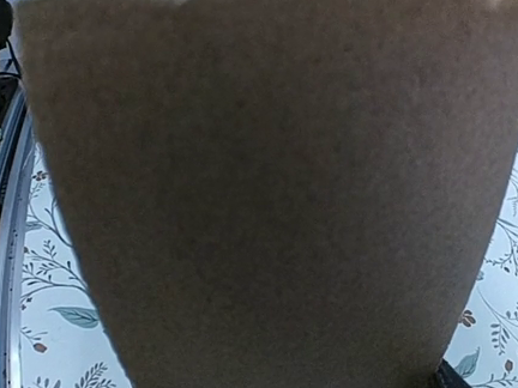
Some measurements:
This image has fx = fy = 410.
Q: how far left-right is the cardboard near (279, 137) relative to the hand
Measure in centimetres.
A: left 0.3 cm
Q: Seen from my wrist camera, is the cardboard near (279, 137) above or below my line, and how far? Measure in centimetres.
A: up 7.1 cm
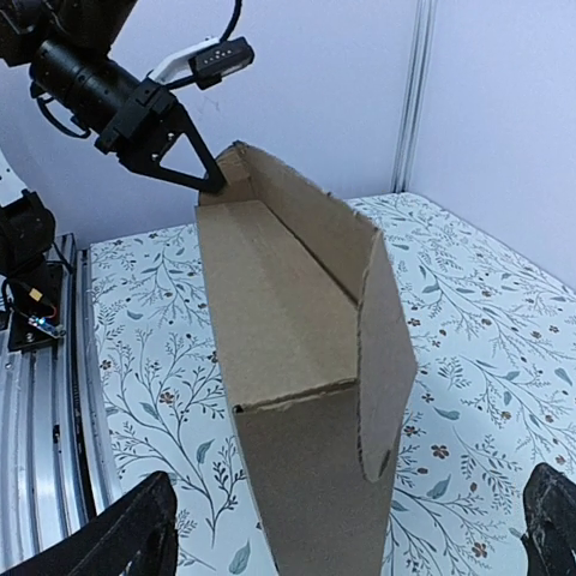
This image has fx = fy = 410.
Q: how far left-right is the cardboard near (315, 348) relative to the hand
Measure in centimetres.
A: left 1.2 cm
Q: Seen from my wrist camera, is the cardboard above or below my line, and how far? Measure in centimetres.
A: up 0.5 cm
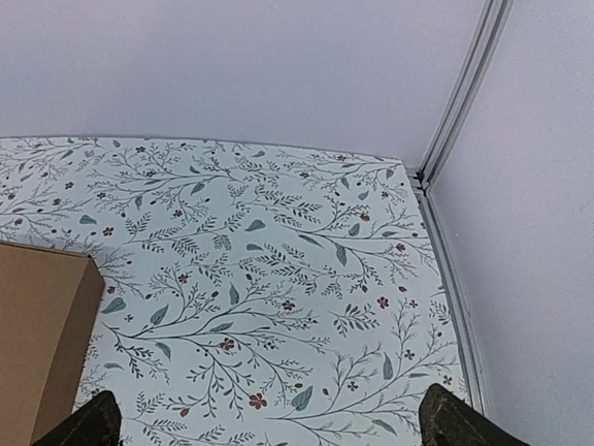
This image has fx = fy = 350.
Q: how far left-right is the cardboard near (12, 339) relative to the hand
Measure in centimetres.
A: left 27.2 cm
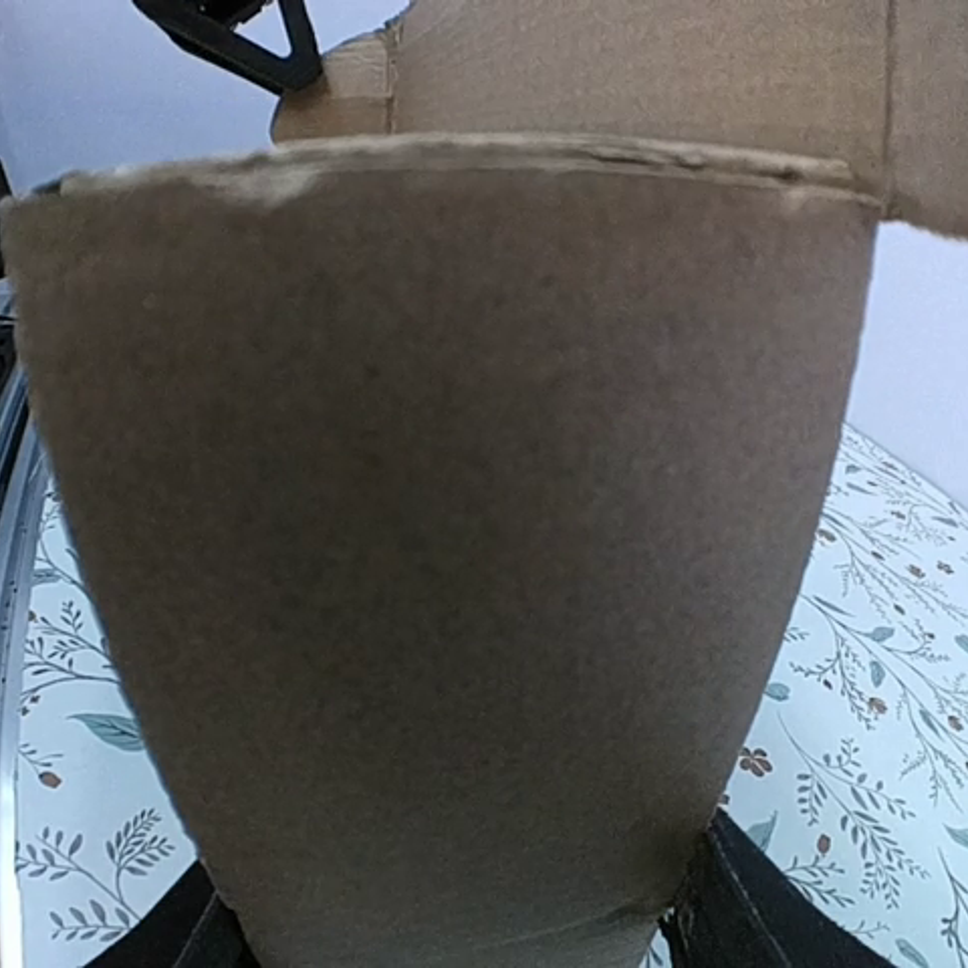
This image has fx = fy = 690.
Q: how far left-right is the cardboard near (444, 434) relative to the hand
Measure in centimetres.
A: left 0.3 cm
